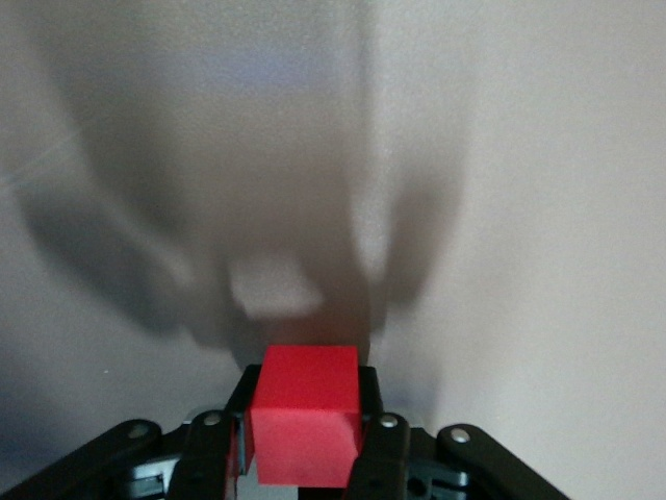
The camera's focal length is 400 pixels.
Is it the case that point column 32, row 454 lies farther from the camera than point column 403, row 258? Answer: yes
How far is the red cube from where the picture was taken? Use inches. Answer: 4.9 inches
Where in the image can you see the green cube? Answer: no green cube in this image
